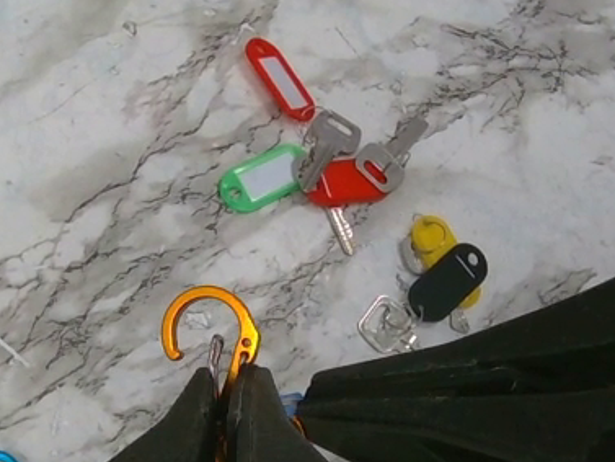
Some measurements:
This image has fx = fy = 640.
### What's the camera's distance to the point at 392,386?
141 millimeters

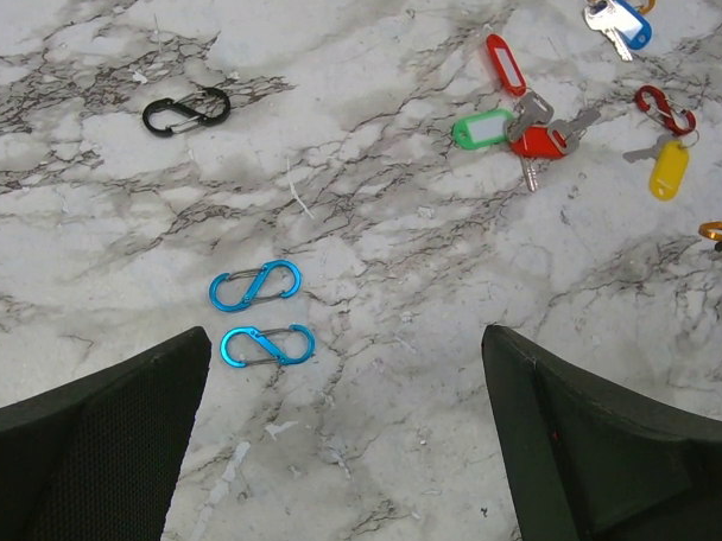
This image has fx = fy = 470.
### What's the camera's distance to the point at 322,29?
311 millimeters

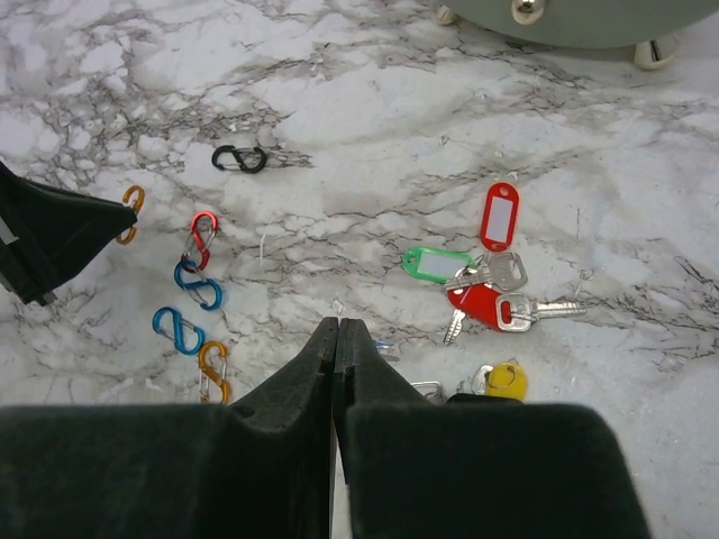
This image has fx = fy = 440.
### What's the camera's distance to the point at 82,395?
348 millimeters

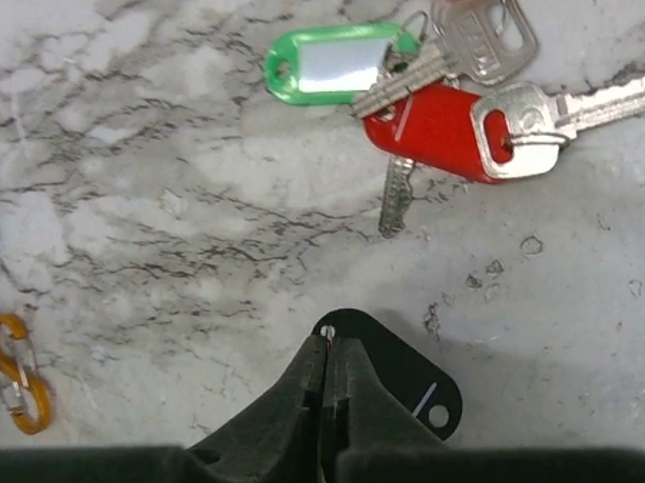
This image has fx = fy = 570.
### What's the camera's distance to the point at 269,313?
187 millimeters

